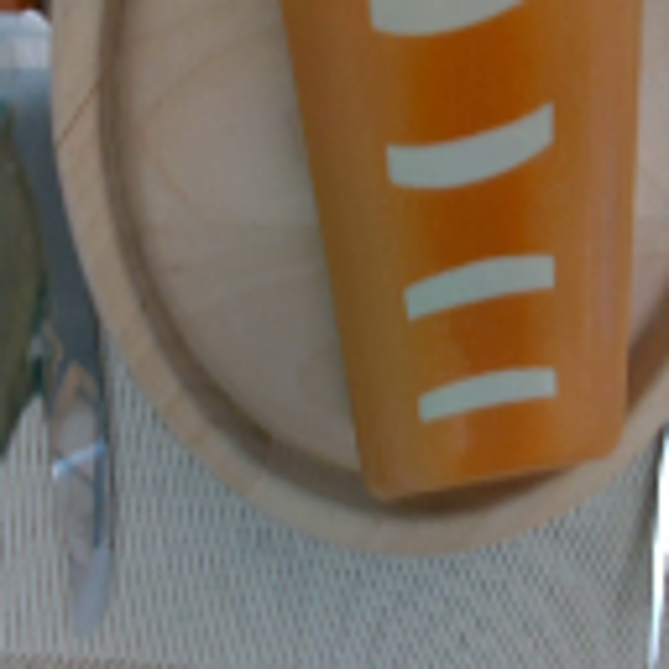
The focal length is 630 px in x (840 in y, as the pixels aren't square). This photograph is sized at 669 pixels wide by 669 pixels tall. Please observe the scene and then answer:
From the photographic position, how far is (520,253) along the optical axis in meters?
0.10

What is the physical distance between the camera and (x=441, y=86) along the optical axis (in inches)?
3.47

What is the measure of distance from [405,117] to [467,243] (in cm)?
1.7

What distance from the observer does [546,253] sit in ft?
0.32

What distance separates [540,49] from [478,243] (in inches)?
0.85

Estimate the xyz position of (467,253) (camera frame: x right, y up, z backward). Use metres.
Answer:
(0.020, 0.010, -0.096)

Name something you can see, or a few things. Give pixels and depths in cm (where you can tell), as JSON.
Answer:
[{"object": "tan round plate", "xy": [185, 290]}, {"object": "yellow-orange bread loaf", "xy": [483, 237], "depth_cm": 9.5}]

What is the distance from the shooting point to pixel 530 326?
0.10m

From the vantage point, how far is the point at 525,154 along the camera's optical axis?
0.09m

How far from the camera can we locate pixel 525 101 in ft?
0.29

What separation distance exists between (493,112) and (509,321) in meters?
0.03

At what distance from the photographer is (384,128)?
0.09 meters

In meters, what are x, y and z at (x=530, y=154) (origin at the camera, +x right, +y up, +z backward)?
(0.028, 0.020, -0.091)

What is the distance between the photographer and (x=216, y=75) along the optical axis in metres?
0.13
